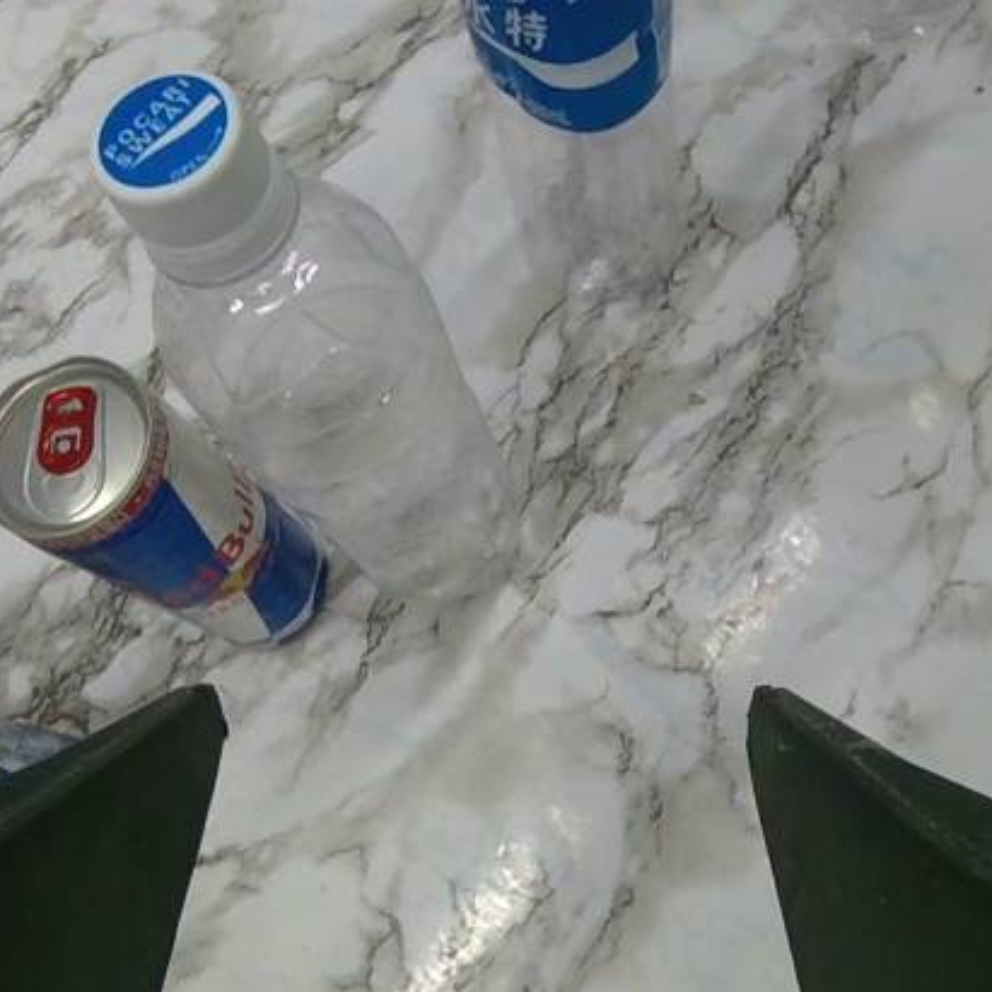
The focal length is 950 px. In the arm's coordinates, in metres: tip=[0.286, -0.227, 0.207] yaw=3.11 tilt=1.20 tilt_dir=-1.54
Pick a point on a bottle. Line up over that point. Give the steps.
Bottle: at (302, 336)
Spot straight below the gripper: (595, 817)
Gap right in the image ≈ -0.043 m
Gap up in the image ≈ 0.084 m
Image right, in the arm's axes = (cos(yaw), sin(yaw)) = (cos(3.11), sin(3.11)) = (-1.000, 0.032)
Image up, in the arm's axes = (-sin(yaw), cos(yaw)) = (-0.032, -1.000)
Move = gap right * image right + gap up * image up = -0.043 * (-1.000, 0.032) + 0.084 * (-0.032, -1.000) = (0.040, -0.085) m
New position = tip + move = (0.286, -0.227) + (0.040, -0.085) = (0.326, -0.312) m
Length of the move = sqrt(0.040^2 + (-0.085)^2) = 0.094 m
Already lined up (within 0.02 m)? 0.094 >= 0.02, so no
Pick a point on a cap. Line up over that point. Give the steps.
Cap: at (184, 162)
Spot straight below the gripper: (595, 817)
Gap right in the image ≈ -0.048 m
Gap up in the image ≈ 0.092 m
Image right, in the arm's axes = (cos(yaw), sin(yaw)) = (cos(3.11), sin(3.11)) = (-1.000, 0.032)
Image up, in the arm's axes = (-sin(yaw), cos(yaw)) = (-0.032, -1.000)
Move = gap right * image right + gap up * image up = -0.048 * (-1.000, 0.032) + 0.092 * (-0.032, -1.000) = (0.045, -0.094) m
New position = tip + move = (0.286, -0.227) + (0.045, -0.094) = (0.331, -0.321) m
Length of the move = sqrt(0.045^2 + (-0.094)^2) = 0.104 m
Already lined up (within 0.02 m)? 0.104 >= 0.02, so no
